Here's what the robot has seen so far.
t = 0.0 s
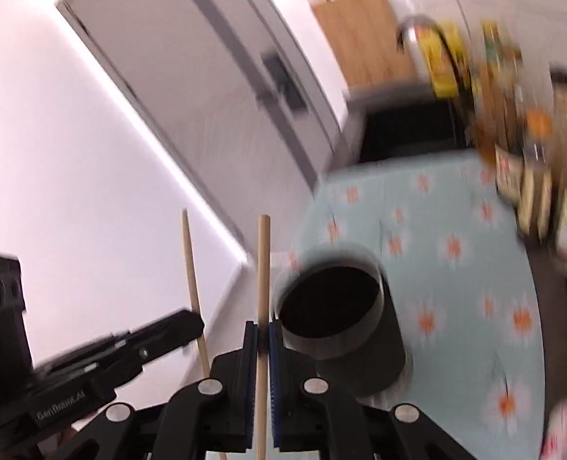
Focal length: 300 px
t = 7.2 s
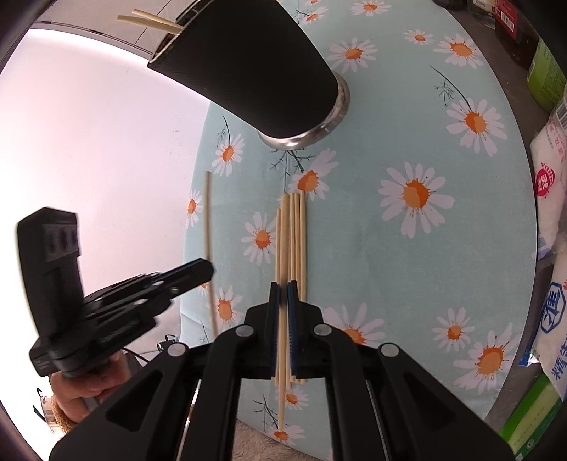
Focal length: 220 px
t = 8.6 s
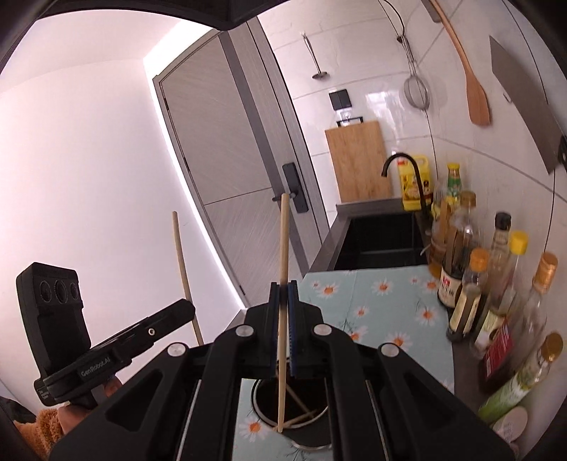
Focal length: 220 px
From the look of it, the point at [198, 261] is 1.55 meters from the camera.
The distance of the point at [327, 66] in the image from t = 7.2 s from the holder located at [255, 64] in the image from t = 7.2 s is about 0.09 meters.
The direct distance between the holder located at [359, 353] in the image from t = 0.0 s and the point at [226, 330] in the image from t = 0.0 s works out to 1.66 meters.
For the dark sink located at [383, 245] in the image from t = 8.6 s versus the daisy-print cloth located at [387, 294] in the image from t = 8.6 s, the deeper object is the dark sink.
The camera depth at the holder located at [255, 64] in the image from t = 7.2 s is 0.11 meters.
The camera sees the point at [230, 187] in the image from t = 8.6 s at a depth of 1.33 meters.
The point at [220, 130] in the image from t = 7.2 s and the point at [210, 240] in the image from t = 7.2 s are 0.16 meters apart.
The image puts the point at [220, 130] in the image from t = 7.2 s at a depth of 0.29 meters.
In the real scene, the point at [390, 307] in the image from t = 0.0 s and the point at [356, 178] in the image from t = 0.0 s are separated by 0.48 meters, point to point.
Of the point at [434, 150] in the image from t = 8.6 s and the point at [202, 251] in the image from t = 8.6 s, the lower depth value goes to the point at [434, 150] in the image from t = 8.6 s.
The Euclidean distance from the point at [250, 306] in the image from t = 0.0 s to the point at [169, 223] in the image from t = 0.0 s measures 0.71 meters.
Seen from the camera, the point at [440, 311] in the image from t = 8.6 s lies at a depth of 0.37 meters.
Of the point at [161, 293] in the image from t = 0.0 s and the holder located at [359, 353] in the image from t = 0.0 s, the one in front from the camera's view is the holder located at [359, 353] in the image from t = 0.0 s.
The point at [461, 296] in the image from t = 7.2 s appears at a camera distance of 0.12 meters.
